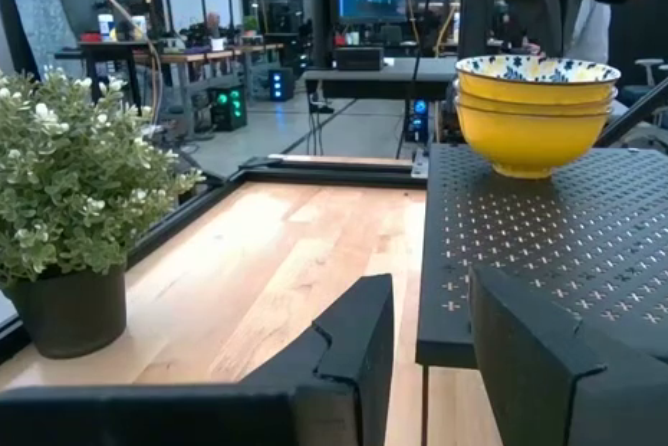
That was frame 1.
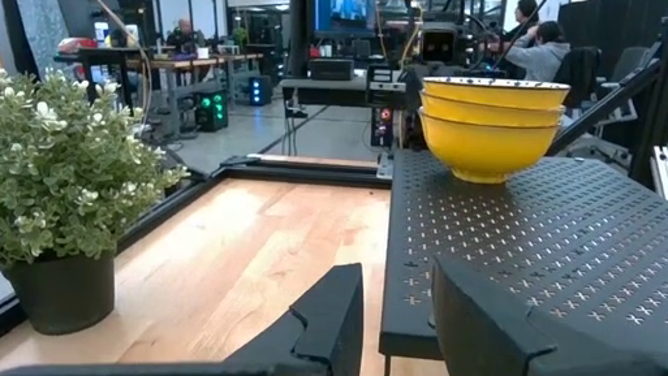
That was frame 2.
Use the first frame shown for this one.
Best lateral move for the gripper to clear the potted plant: right.
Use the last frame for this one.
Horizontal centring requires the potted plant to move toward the right.
